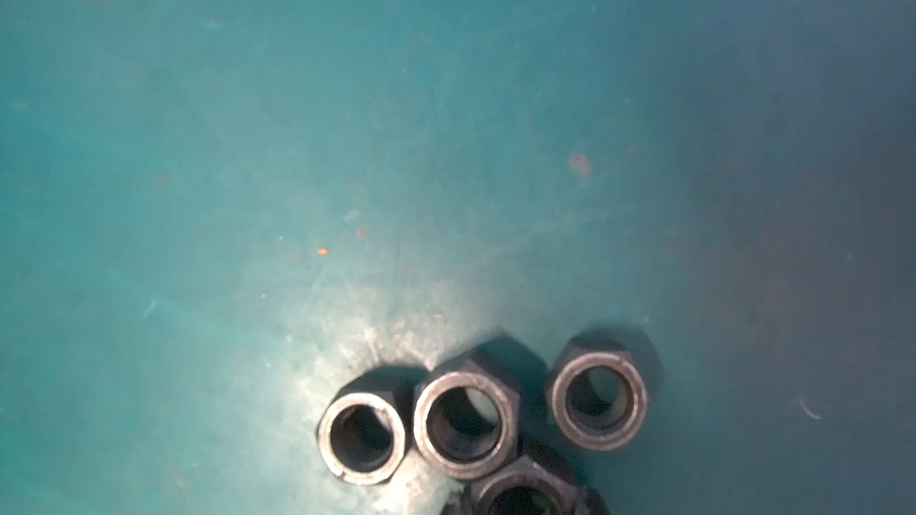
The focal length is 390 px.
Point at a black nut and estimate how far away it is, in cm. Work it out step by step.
Position in the image: (525, 498)
Endpoints: (474, 512), (575, 500)
Size in the image = √((575 - 474)² + (512 - 500)²) = 102 px
Physical size ≈ 2.3 cm
Depth = focal length · physical size / size in the image = 390 · 2.3 / 102 = 8.8 cm
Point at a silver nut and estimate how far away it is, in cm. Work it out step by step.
Position in the image: (597, 396)
Endpoints: (546, 394), (648, 394)
Size in the image = 648 - 546 = 102 px
Physical size ≈ 2.2 cm
Depth = focal length · physical size / size in the image = 390 · 2.2 / 102 = 8.4 cm
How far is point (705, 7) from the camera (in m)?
0.087
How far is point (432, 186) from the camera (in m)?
0.092
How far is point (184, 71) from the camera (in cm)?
9.4
